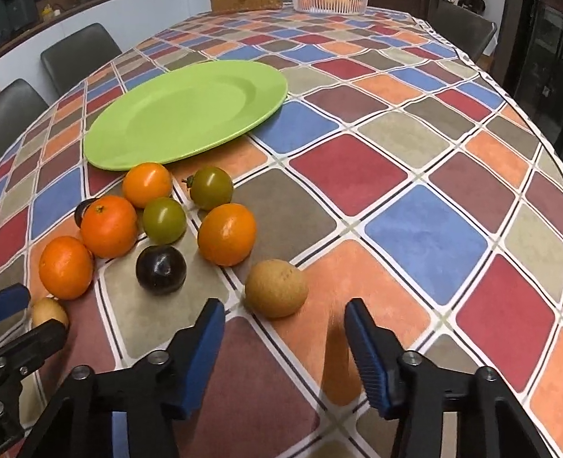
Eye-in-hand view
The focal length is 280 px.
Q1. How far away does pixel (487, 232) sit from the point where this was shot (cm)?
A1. 15.6

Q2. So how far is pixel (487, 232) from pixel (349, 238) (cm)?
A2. 10.4

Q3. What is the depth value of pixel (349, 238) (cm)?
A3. 16.1

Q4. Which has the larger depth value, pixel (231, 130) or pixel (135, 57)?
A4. pixel (135, 57)

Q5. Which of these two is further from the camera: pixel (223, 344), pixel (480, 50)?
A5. pixel (480, 50)

